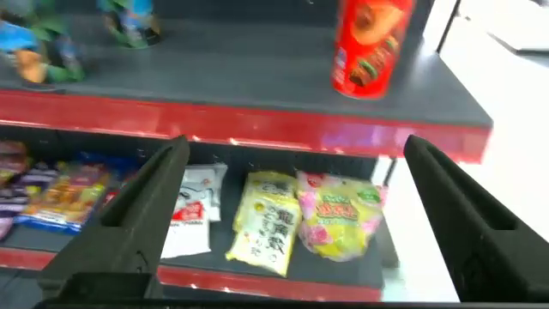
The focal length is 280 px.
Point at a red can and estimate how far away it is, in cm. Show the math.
Position in the image: (369, 47)
Opposite edges: (337, 43), (399, 51)
Span in the image = √((399 − 337)² + (51 − 43)²) = 63 px
Real span ≈ 6.2 cm
Depth = focal length × real span ÷ span in the image = 280 × 6.2 ÷ 63 = 27.6 cm
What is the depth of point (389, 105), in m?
0.309
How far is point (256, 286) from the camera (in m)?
0.602
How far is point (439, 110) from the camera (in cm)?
30.6
